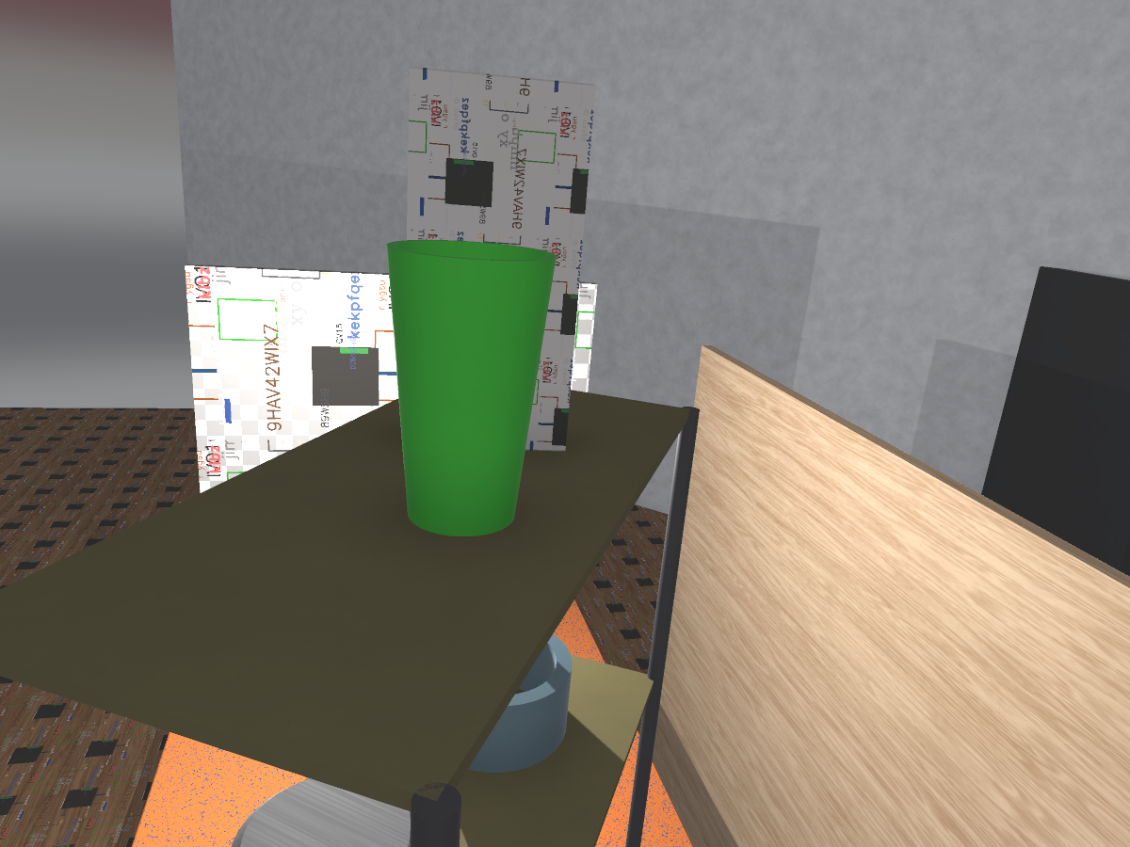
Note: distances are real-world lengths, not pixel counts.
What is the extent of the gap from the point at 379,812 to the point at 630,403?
0.305 metres

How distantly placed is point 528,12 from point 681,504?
359.5 cm

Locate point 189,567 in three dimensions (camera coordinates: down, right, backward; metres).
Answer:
(0.051, -0.133, -0.283)

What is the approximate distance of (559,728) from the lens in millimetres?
506

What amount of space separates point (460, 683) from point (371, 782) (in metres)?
0.043

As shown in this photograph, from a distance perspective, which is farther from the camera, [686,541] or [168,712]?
[686,541]

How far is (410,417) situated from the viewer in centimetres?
31.2

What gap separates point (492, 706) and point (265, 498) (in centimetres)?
16.8

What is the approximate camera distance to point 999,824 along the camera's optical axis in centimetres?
80.7

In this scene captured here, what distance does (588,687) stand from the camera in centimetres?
57.2

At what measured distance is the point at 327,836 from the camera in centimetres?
28.2

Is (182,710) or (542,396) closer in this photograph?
(182,710)

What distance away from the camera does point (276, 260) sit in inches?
187.25

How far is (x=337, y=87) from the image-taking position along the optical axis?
4.226 m

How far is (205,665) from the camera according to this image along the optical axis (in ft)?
0.758

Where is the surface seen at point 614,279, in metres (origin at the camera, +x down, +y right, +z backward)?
(-0.661, 0.228, -3.671)

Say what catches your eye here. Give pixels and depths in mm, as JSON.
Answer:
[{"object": "cup", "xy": [466, 375], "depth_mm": 296}]

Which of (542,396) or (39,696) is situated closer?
(542,396)
